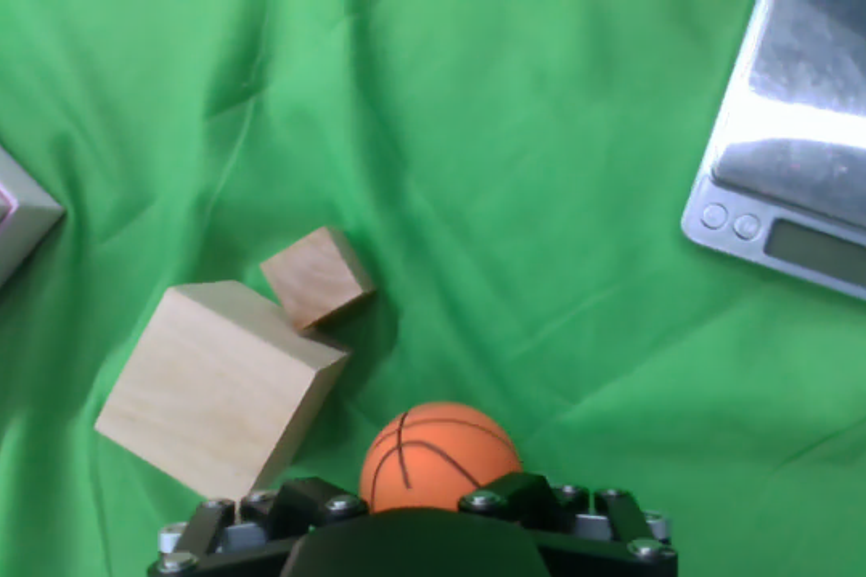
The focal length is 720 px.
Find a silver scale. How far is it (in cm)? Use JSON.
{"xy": [823, 153], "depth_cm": 27.0}
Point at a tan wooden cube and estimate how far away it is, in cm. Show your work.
Position in the image: (222, 386)
Edges: (171, 476), (270, 301)
Span in pixels = sqrt((270 - 171)^2 + (476 - 301)^2) = 201 px
Real span: about 7.6 cm
Distance from the camera = focal length * real span / span in pixels = 720 * 7.6 / 201 = 27.2 cm
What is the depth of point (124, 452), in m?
0.32
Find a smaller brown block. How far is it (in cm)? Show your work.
Position in the image: (318, 277)
Edges: (296, 243), (337, 310)
Span in pixels = sqrt((337 - 296)^2 + (310 - 243)^2) = 79 px
Real span: about 3.1 cm
Distance from the camera = focal length * real span / span in pixels = 720 * 3.1 / 79 = 28.3 cm
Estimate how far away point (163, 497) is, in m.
0.31
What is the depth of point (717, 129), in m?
0.28
